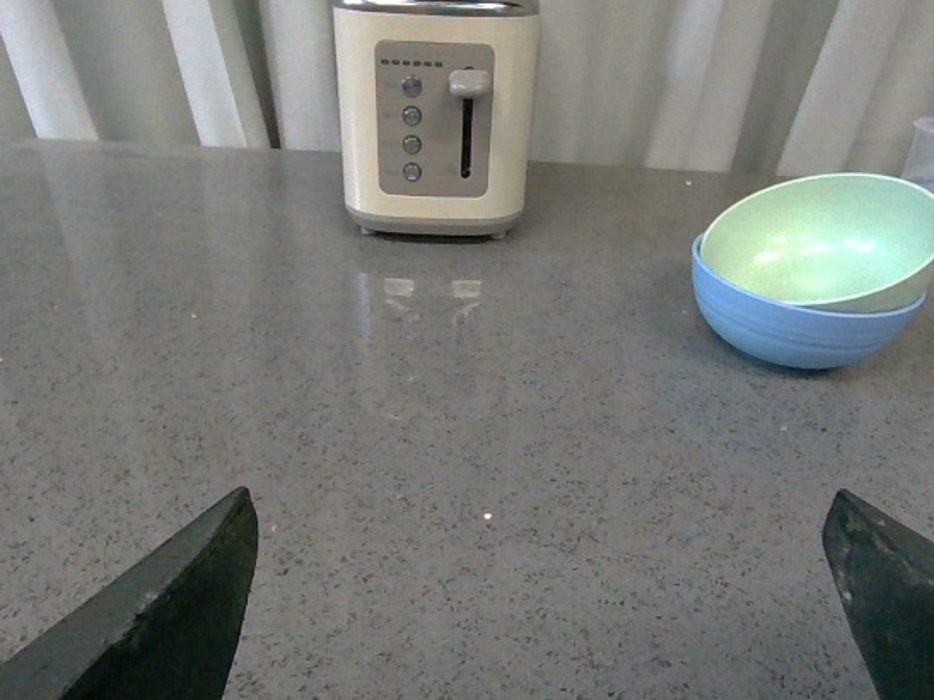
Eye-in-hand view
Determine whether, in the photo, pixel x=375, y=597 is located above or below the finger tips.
Pixel x=375, y=597 appears below the finger tips in the photo.
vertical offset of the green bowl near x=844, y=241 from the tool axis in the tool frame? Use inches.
The up/down move of the end effector in its own frame that lines it up with the green bowl near x=844, y=241 is 3 inches down.
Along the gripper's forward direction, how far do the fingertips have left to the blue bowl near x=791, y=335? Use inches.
Moving straight along its axis, the tool tip reaches the level of the blue bowl near x=791, y=335 after 11 inches.
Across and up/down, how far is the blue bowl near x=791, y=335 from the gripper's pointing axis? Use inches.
In the end effector's frame, pointing the fingers straight at the blue bowl near x=791, y=335 calls for a shift of 7 inches to the right and 4 inches down.
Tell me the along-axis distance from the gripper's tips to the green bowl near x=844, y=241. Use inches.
Along the gripper's pointing direction, the green bowl near x=844, y=241 lies ahead of the fingertips by 14 inches.
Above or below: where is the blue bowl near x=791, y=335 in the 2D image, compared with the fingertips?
The blue bowl near x=791, y=335 appears above the fingertips in the 2D image.
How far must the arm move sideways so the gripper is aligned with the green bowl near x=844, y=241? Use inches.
The side-to-side move that centers the gripper on the green bowl near x=844, y=241 is 10 inches to the right.
